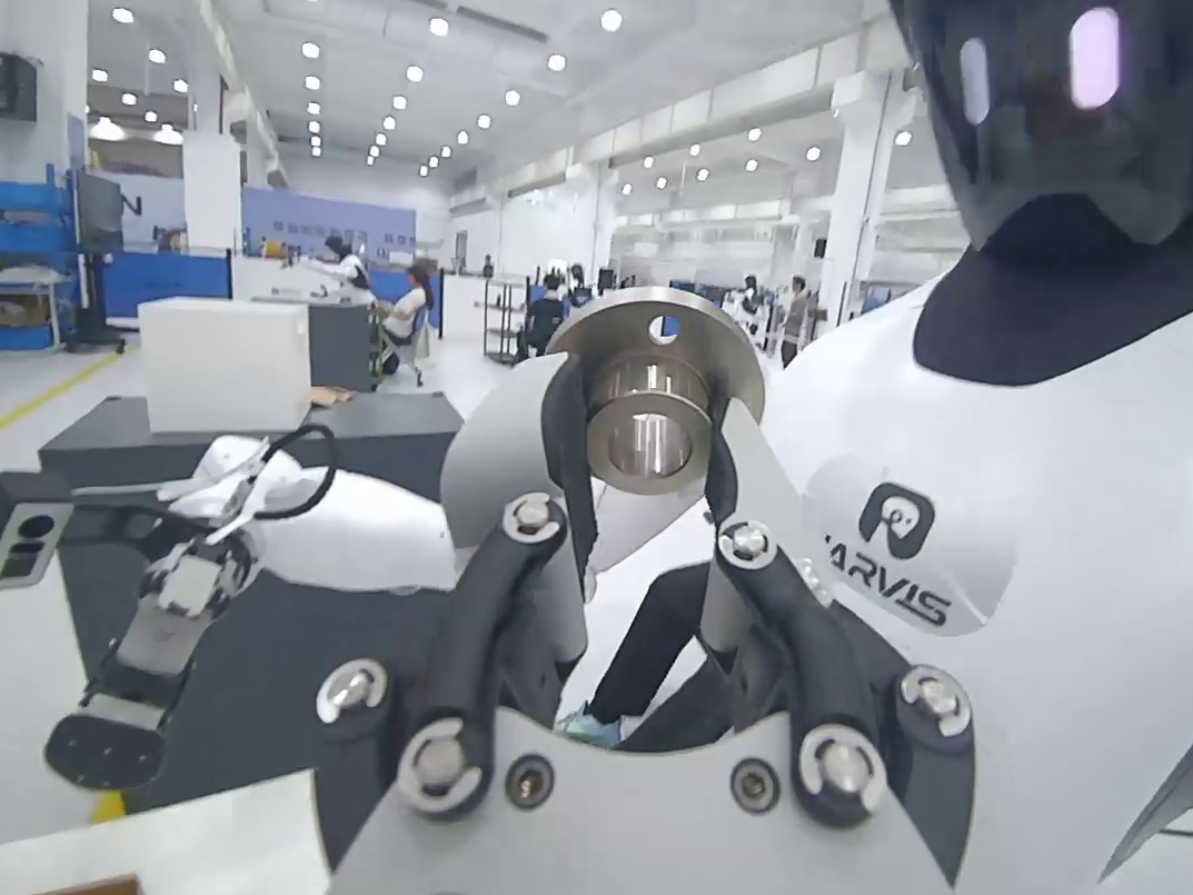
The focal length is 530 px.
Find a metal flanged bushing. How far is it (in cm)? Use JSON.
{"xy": [663, 355], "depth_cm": 13.5}
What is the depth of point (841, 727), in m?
0.065
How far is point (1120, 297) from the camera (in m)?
0.243
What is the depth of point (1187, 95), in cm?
19.8
